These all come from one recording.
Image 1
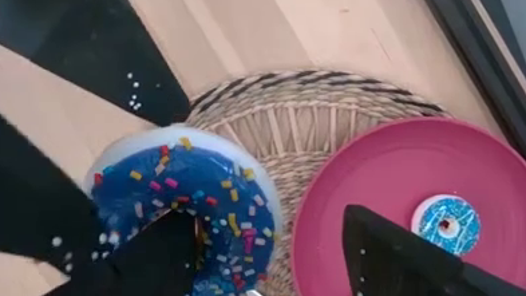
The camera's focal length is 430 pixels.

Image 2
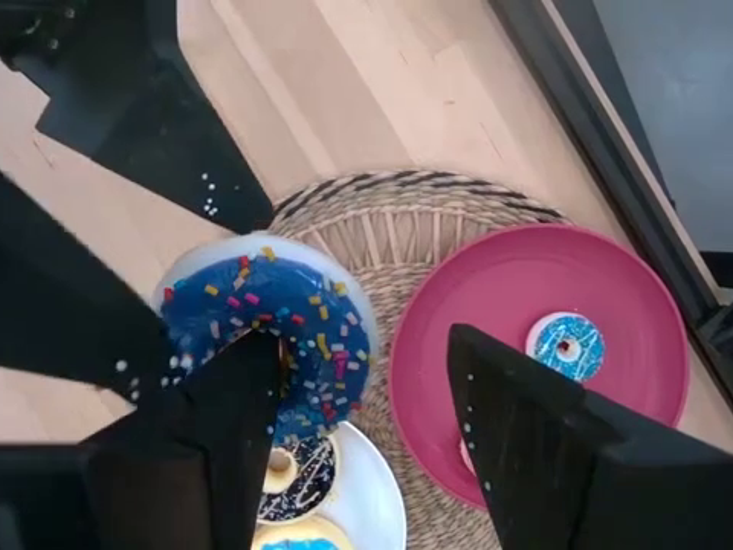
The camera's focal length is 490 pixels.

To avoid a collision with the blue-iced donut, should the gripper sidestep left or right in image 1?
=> right
